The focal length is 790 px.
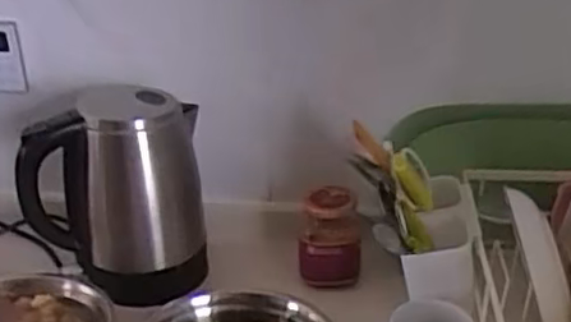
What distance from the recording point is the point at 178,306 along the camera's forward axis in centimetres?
78.4

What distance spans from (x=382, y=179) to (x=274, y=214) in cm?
25.1

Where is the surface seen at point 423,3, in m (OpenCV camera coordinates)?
(0.164, -0.186, 0.939)

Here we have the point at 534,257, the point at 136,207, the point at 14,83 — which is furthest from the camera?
the point at 14,83

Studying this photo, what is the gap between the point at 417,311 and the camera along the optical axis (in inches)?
29.50

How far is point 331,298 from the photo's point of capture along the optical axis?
0.928 m

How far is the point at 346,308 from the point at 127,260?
0.851ft

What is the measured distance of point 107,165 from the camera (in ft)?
2.782

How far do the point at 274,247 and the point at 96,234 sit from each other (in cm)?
24.9

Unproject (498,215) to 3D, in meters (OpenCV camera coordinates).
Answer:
(0.233, 0.059, 0.843)

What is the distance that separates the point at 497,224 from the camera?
2.773 ft

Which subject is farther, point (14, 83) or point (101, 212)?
point (14, 83)

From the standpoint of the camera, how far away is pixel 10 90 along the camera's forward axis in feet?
3.155

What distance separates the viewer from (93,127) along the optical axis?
82.9 cm

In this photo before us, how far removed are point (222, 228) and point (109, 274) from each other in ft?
0.595

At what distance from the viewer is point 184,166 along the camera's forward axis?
0.881 m

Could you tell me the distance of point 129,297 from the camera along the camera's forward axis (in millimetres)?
918

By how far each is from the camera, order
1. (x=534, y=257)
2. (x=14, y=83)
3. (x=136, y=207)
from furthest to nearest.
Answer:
1. (x=14, y=83)
2. (x=136, y=207)
3. (x=534, y=257)

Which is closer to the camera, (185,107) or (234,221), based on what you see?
(185,107)

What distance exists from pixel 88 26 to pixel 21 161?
19.4cm

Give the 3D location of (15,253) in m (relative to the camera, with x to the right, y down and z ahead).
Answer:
(-0.346, 0.120, 1.029)

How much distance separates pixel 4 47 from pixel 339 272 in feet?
1.517
